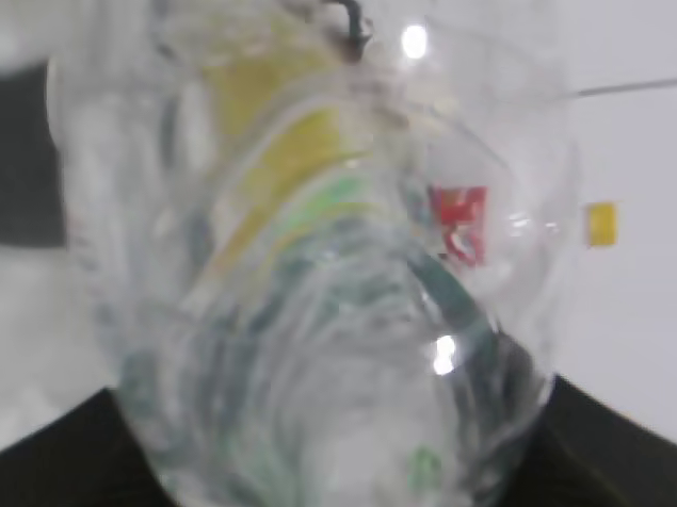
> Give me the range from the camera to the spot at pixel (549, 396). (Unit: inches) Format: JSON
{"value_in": 3.2}
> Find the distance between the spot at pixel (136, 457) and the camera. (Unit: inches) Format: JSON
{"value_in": 2.6}
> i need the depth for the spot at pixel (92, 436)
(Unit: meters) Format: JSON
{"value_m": 0.070}
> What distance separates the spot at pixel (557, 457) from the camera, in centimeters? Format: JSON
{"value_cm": 6.6}
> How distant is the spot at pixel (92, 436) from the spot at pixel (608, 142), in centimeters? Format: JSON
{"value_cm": 43.2}
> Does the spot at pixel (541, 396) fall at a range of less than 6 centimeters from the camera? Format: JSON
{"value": false}
